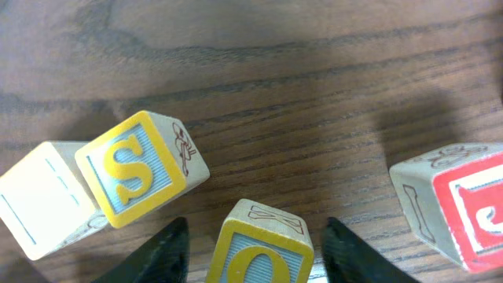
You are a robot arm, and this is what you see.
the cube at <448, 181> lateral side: right
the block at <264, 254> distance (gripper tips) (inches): 0.7
